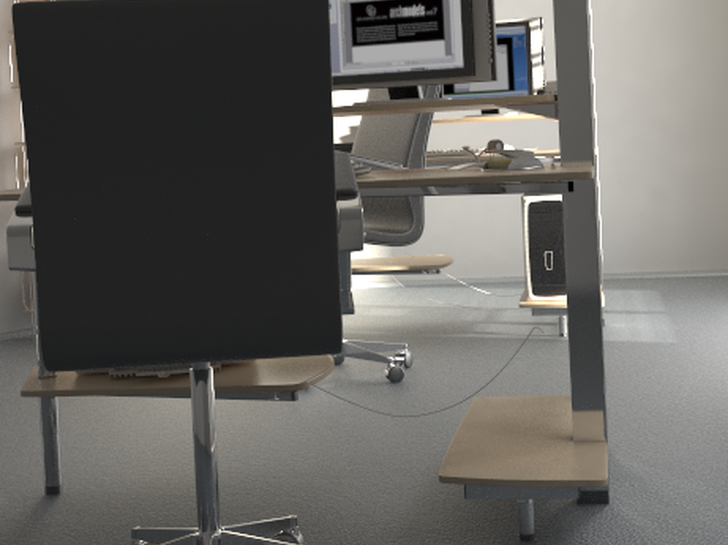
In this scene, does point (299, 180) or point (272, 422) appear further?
point (272, 422)

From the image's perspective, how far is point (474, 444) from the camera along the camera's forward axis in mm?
3070

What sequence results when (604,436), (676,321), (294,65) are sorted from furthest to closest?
(676,321) > (604,436) > (294,65)

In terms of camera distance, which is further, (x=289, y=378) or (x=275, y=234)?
(x=289, y=378)

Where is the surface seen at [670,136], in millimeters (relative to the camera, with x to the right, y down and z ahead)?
(1654, -732, 7492)

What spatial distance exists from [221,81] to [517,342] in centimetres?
344

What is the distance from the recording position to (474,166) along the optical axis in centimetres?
314

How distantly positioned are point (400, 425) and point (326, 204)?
1823 millimetres

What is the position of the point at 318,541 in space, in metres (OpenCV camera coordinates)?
(-0.09, 0.54, 2.90)

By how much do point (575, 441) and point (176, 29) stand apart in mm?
1382

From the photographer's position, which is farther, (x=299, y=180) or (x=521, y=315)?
(x=521, y=315)

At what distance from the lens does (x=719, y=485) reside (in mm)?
3152

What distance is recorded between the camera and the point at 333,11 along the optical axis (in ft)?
11.0

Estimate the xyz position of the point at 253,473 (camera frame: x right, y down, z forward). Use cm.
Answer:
(-27, 49, 352)

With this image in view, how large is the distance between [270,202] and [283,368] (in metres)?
1.12

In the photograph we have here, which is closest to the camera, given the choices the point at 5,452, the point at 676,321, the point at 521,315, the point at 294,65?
the point at 294,65

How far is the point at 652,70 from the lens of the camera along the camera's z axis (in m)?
7.47

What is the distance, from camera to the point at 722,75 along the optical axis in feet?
24.3

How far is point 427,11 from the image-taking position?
10.7 feet

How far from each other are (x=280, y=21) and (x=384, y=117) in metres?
2.81

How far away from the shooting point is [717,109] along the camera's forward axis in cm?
744

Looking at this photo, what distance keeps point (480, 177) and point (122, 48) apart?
766 mm

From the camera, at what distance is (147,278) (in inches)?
89.3
